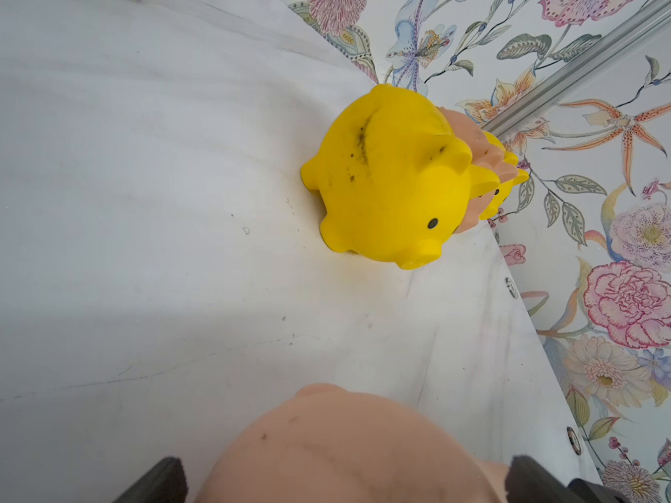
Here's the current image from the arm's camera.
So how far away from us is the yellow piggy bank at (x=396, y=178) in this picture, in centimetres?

It's about 19.4 centimetres away.

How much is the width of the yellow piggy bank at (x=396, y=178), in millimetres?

I'd put it at 105 millimetres.

